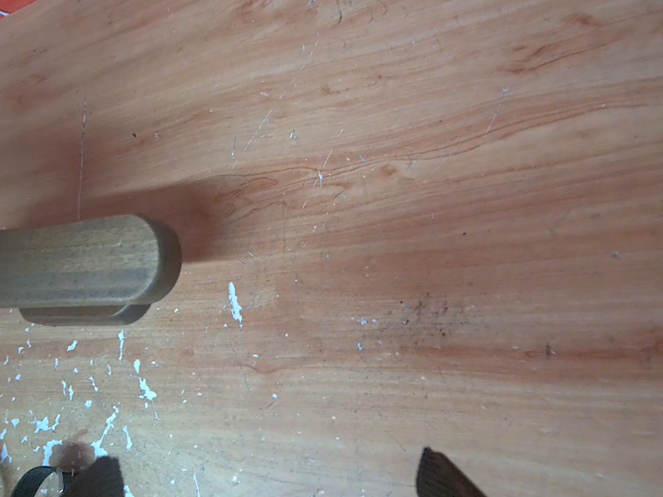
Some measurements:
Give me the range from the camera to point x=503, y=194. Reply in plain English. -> About 0.237 m.
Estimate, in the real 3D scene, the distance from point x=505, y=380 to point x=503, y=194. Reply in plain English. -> approx 0.098 m
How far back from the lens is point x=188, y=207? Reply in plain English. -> 0.291 m, roughly.
